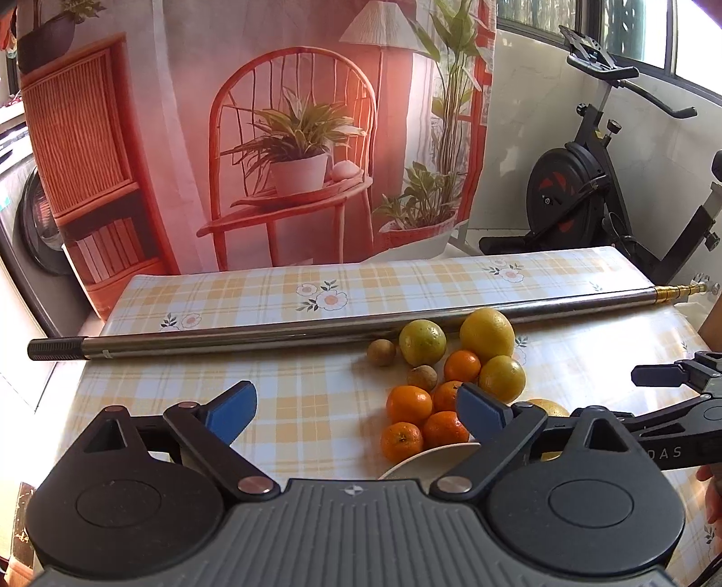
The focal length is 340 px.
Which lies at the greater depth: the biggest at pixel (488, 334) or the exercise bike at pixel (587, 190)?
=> the exercise bike
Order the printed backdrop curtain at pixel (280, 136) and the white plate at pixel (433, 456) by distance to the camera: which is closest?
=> the white plate
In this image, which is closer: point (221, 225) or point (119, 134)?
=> point (119, 134)
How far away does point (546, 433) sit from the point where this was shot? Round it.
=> 8cm
